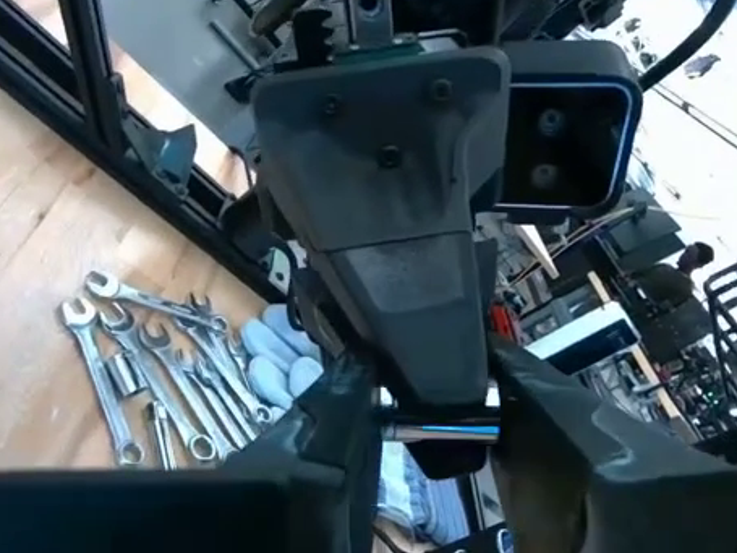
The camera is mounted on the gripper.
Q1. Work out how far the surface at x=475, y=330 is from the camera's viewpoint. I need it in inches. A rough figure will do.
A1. 4 in

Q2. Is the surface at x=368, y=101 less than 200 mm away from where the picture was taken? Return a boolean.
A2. True

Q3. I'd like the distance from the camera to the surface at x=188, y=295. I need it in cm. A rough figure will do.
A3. 42 cm

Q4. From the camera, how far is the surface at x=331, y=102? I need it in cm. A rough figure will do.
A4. 11 cm

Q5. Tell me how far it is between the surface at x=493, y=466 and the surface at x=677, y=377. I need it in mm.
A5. 3388 mm

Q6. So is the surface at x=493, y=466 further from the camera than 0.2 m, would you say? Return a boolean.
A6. False

